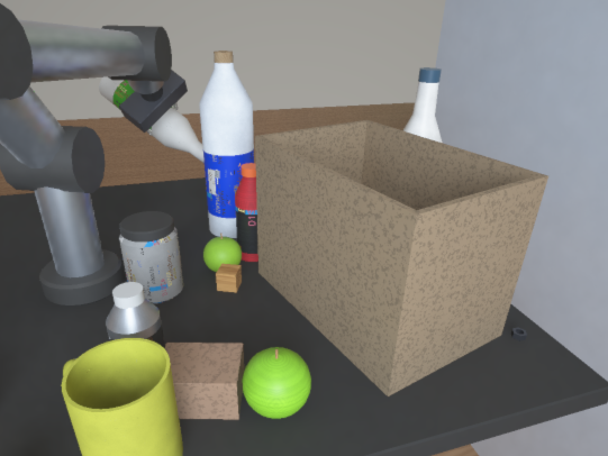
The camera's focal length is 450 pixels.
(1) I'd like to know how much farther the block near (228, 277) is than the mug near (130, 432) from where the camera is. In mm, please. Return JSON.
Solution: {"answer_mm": 307}
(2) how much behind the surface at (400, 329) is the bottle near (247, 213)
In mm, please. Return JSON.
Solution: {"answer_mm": 254}
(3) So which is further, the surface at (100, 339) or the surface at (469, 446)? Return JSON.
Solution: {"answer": "surface at (469, 446)"}
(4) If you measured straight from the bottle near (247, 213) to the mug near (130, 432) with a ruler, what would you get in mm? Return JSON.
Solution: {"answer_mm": 407}
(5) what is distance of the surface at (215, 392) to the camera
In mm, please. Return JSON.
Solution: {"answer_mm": 437}
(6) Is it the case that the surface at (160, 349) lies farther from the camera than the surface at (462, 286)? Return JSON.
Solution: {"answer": false}
